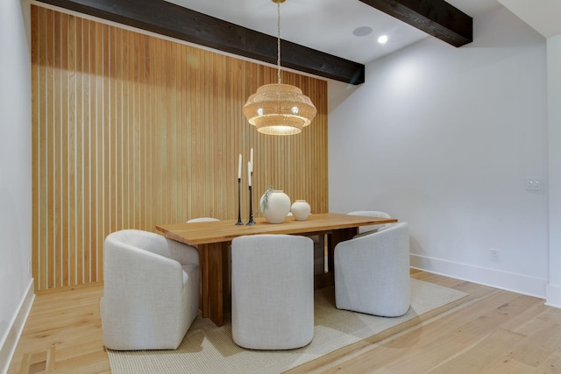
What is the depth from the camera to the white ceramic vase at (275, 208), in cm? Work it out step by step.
Opposite edges: (275, 190), (275, 223)
Actual size across the line of sight ≈ 29.0 cm
Size in pixels = 223 - 190 = 33 px
Focal length ≈ 310 px
Distance from the camera = focal length * actual size / size in pixels = 310 * 29.0 / 33 = 272.4 cm
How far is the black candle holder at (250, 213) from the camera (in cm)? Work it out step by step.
Opposite edges: (251, 186), (249, 225)
Actual size across the line of sight ≈ 34.2 cm
Size in pixels = sqrt((251 - 249)^2 + (225 - 186)^2) = 39 px
Distance from the camera = focal length * actual size / size in pixels = 310 * 34.2 / 39 = 271.8 cm
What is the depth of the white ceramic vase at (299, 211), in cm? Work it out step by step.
Opposite edges: (300, 199), (300, 221)
Actual size across the line of sight ≈ 20.4 cm
Size in pixels = 221 - 199 = 22 px
Distance from the camera = focal length * actual size / size in pixels = 310 * 20.4 / 22 = 287.5 cm
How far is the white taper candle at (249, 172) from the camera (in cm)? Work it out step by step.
Opposite edges: (249, 161), (250, 186)
Actual size across the line of sight ≈ 21.1 cm
Size in pixels = sqrt((250 - 249)^2 + (186 - 161)^2) = 25 px
Distance from the camera = focal length * actual size / size in pixels = 310 * 21.1 / 25 = 261.6 cm
